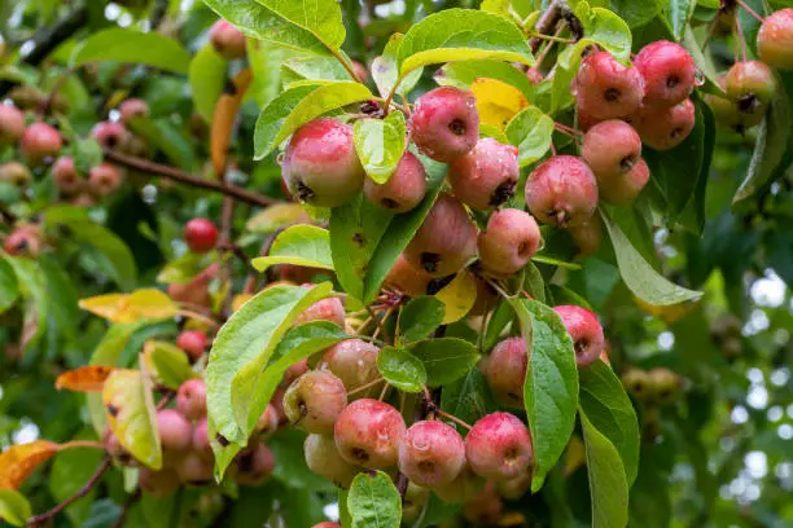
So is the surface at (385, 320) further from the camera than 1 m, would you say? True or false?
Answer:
False.
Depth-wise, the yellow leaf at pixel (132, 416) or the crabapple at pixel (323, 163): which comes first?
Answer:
The crabapple.
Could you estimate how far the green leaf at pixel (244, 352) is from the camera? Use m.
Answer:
Roughly 0.523 m.
